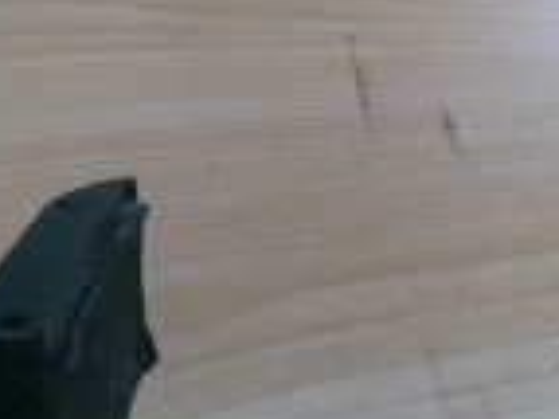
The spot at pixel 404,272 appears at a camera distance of 0.199 metres.
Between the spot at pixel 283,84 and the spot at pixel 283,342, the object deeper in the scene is the spot at pixel 283,84.
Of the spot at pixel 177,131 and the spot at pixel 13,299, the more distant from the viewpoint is the spot at pixel 177,131.
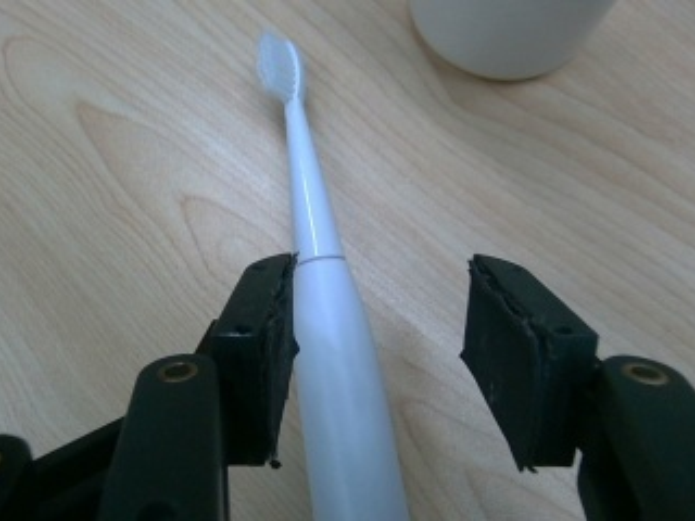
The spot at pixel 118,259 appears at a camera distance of 0.155 metres.
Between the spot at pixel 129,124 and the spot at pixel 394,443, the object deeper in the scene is the spot at pixel 129,124.
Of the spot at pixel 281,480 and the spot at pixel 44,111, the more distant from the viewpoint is the spot at pixel 44,111.
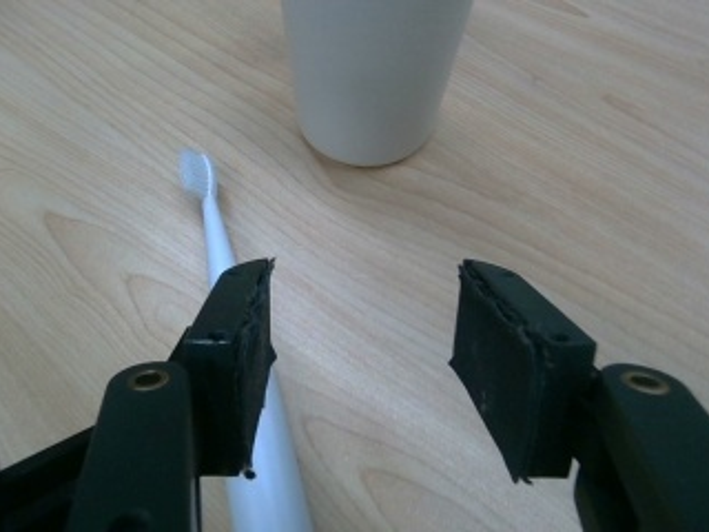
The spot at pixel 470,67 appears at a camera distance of 0.267 metres.
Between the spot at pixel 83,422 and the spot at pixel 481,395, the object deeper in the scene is the spot at pixel 83,422.
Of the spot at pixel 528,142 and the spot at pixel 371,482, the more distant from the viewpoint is the spot at pixel 528,142.
